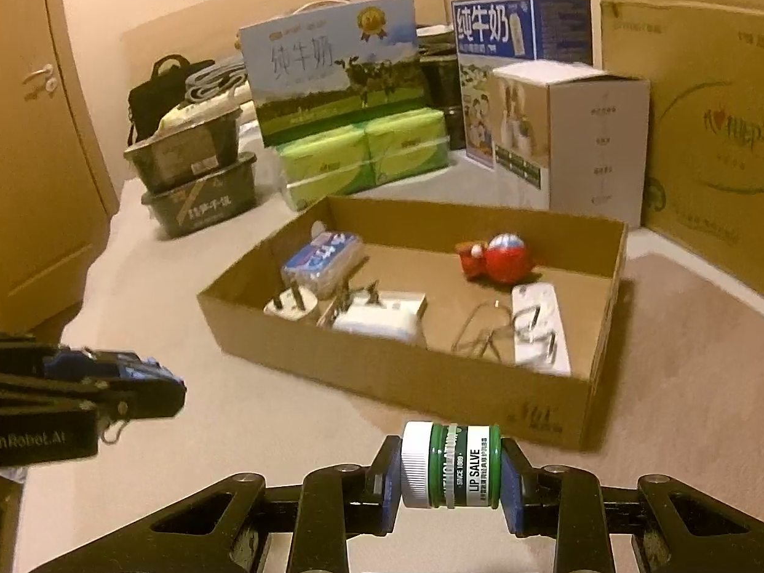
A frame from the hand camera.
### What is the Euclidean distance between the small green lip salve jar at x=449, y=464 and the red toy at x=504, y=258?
Roughly 30.3 cm in a straight line.

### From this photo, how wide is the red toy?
Roughly 4.0 cm.

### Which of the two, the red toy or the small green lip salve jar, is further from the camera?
The red toy is further away.

